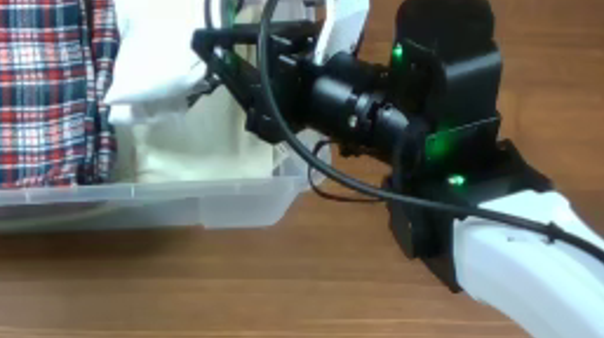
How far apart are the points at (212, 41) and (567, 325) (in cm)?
34.4
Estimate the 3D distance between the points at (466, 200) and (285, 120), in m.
0.145
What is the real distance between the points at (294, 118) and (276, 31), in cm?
6.0
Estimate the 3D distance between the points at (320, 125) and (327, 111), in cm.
1.4
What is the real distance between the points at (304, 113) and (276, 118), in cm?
2.6
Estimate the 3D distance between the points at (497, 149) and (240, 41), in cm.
19.2
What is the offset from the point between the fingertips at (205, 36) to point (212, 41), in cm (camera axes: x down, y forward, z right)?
0.6, -1.4, 0.4
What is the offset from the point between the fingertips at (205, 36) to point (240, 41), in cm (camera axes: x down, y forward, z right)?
1.0, -3.5, 2.3
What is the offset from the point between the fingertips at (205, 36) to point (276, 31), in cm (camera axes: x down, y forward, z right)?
0.9, -5.9, 4.5
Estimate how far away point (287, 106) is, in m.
0.715
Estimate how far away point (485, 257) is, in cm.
60.5
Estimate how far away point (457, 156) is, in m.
0.669
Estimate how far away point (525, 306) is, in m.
0.580
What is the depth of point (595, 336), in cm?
50.9
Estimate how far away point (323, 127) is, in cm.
72.9
